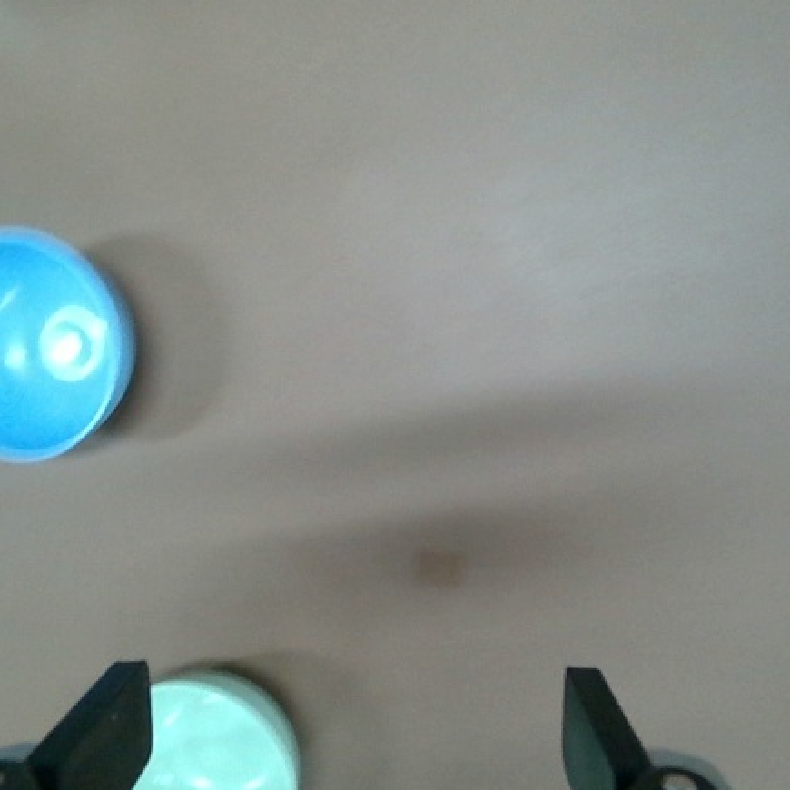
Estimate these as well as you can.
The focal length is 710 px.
left or right of the gripper, the blue bowl at (x=24, y=335)?
Answer: Left
Robot, how far forward along the tool axis is the blue bowl at (x=24, y=335) from your fingertips? Round it.
Answer: 12 in
